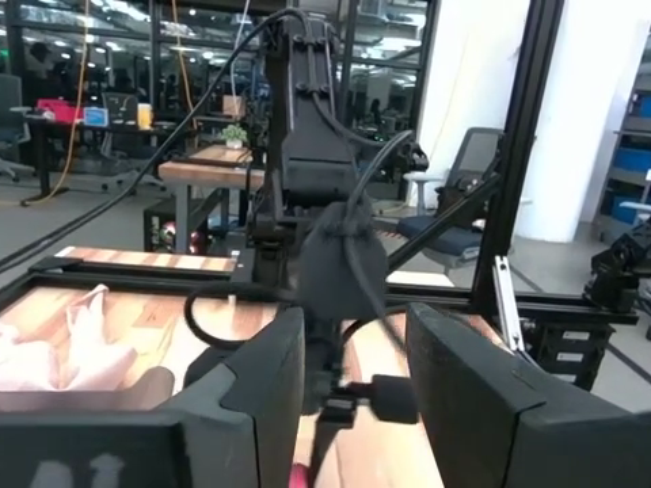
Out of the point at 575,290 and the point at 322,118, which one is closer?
the point at 322,118

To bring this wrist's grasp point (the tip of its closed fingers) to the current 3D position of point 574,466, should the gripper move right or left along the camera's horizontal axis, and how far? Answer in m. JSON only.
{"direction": "right", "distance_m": 0.020}

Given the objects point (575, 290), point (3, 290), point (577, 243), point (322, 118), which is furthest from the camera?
point (577, 243)

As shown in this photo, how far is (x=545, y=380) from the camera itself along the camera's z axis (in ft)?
0.220

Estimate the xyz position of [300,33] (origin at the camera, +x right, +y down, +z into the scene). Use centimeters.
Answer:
(-2.6, -21.5, 44.7)

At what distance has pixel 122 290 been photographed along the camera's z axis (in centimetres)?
68.8

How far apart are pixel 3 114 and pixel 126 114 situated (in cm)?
137.7

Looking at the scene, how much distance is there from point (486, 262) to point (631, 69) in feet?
16.442

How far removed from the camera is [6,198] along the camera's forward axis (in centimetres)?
393.9

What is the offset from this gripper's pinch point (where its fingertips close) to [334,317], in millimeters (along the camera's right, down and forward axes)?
(-1, 26, 168)

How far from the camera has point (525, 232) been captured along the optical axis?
14.645ft

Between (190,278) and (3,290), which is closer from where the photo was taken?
(3,290)

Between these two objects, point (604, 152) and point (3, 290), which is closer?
point (3, 290)

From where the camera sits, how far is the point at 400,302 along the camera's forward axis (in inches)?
29.05

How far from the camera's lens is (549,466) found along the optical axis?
5.2 cm

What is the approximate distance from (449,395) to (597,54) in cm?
498.1

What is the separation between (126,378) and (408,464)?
1.030ft

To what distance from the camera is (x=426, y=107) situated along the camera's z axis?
14.079 feet

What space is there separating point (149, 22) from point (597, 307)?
4.534 meters

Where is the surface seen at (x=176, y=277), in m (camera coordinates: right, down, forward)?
(-0.252, 0.056, 0.736)

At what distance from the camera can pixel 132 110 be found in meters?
3.718

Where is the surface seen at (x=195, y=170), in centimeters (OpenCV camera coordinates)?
(-56.8, -32.3, 190.5)

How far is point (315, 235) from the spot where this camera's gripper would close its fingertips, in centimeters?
17.7

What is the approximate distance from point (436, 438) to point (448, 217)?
644 mm

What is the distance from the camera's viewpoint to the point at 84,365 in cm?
41.6

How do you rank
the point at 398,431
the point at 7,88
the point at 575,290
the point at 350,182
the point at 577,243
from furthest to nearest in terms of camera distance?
1. the point at 577,243
2. the point at 7,88
3. the point at 575,290
4. the point at 398,431
5. the point at 350,182

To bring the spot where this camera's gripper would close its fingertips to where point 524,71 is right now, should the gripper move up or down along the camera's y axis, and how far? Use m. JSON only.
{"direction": "up", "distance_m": 0.274}
